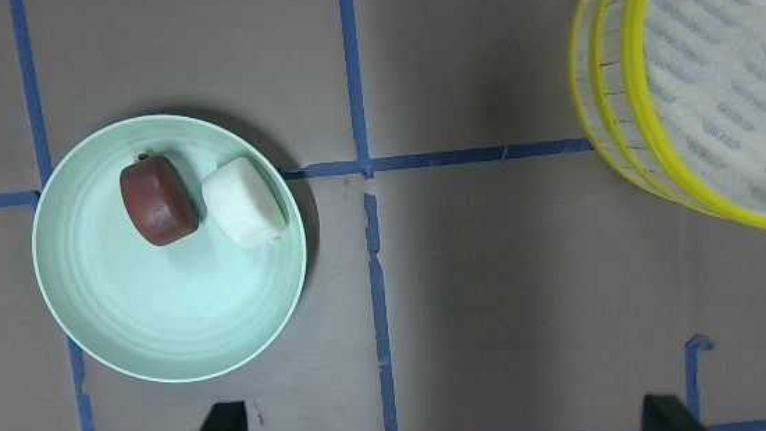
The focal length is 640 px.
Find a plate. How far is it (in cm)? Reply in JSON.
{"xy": [178, 321], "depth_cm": 49.6}
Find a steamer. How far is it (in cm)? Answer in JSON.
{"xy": [608, 100], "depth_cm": 39.6}
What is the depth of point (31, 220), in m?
0.49
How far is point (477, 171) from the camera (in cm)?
48.6
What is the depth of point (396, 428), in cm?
51.3
